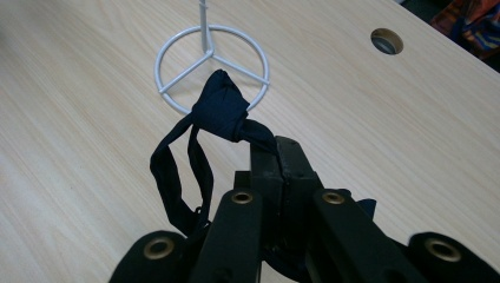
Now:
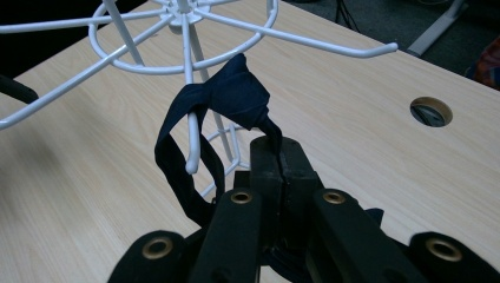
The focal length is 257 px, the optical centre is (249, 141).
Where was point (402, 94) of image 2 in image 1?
[365, 22]
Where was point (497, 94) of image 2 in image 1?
[438, 35]
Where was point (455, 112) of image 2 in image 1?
[405, 44]
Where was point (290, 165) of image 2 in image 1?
on the gripper
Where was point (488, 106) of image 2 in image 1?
[430, 44]
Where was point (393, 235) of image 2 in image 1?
[341, 132]
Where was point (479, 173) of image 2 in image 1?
[413, 94]
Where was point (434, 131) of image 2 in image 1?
[386, 57]
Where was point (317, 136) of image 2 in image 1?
[287, 47]
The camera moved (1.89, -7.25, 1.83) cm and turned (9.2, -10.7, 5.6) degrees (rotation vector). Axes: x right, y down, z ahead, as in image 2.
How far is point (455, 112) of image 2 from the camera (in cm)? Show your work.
Same point in image 1: (405, 44)
Lens distortion: small
Corrected for the turn = (405, 44) rotated by (-9.2, 10.7, -5.6) degrees = (459, 61)
Shift in y = 61 - 112 = -51 px
Pixels from centre = 61 - 141 = -80 px
Depth = (focal length · move down - pixels from centre · move ahead) / shift = (257 · (-7.25) - (-80) · 1.83) / (-51) = (-1863.25 - (-146.4)) / (-51) = -1716.85 / (-51) = 33.7 cm
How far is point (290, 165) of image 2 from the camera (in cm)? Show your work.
Same point in image 1: it moves with the camera, so can't triangulate
Depth ≈ 8.7 cm
